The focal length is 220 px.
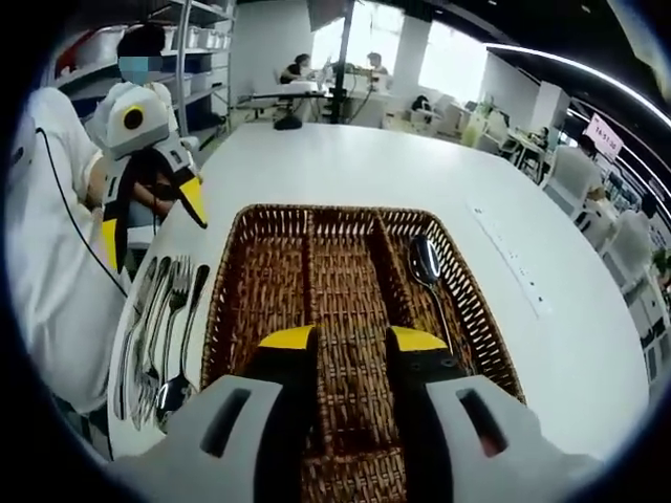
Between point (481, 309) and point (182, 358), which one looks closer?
point (182, 358)

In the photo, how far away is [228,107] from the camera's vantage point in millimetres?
2688

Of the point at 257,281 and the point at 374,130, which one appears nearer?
the point at 257,281

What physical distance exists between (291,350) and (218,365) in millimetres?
101

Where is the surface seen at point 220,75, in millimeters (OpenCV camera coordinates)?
(-1899, -2425, 2301)

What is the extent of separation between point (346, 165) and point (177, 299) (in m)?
0.402

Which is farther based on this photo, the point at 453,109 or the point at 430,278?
the point at 453,109

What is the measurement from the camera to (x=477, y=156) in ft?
2.419

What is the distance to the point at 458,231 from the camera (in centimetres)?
34.7

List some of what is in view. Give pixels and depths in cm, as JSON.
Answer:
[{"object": "white table", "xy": [347, 168], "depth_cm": 45.4}, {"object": "wicker tray", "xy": [236, 304], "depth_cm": 19.5}]

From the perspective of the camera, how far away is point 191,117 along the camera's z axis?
1980 mm

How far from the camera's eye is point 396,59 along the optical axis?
9.461ft

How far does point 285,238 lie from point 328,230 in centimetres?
5.5

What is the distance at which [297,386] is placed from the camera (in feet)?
0.210

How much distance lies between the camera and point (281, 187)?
369 millimetres

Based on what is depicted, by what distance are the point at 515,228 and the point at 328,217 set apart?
0.417 m

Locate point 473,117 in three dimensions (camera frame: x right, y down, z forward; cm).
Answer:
(212.0, -197.4, 288.4)

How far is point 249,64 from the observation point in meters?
2.482
